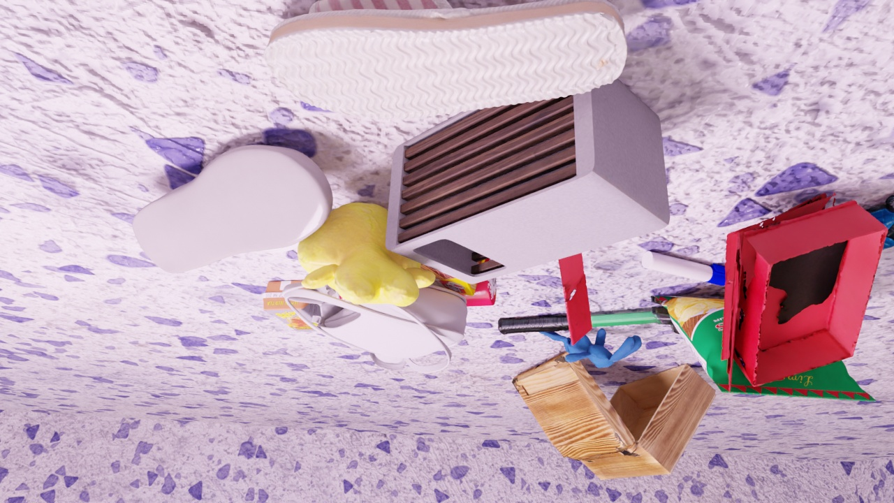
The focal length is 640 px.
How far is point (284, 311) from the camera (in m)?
1.040
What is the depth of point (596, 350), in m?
1.133
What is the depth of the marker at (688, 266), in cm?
87.2
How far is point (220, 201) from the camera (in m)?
0.664
